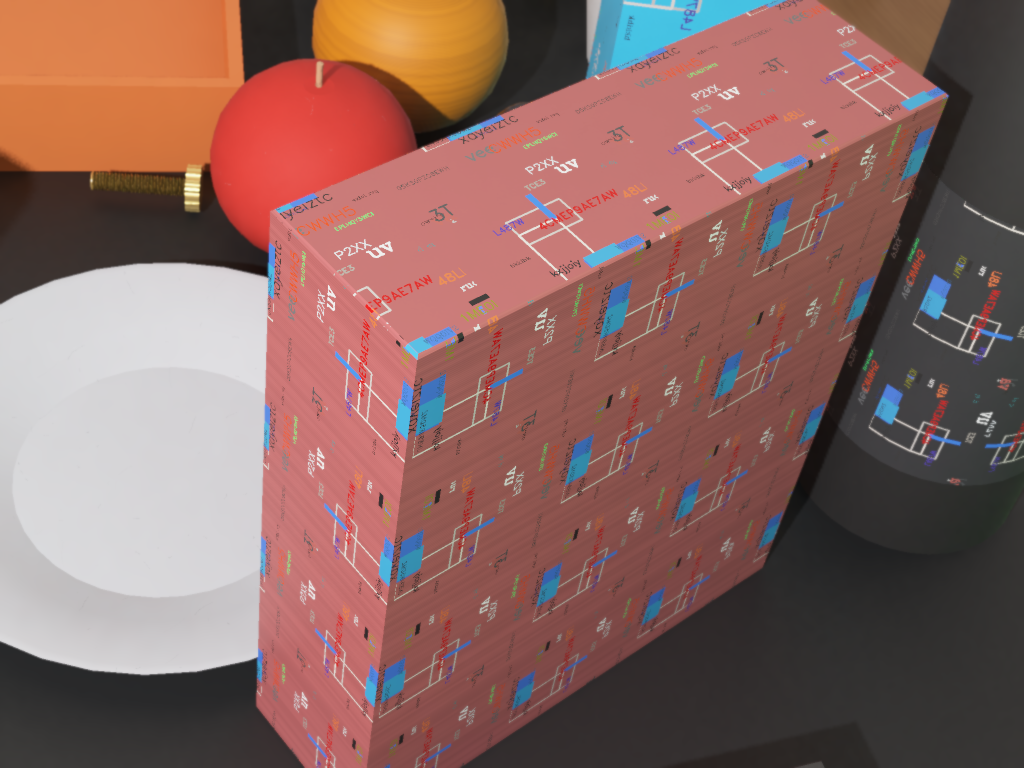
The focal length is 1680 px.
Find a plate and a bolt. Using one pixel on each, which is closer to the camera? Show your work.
Plate: pixel (133, 468), depth ≈ 58.8 cm
Bolt: pixel (155, 185), depth ≈ 67.8 cm
Compare the depths: 58.8 < 67.8
Answer: plate
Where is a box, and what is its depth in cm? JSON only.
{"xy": [562, 377], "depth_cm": 40.3}
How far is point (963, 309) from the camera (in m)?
0.528
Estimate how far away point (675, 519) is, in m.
0.512
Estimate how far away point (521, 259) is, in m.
0.379
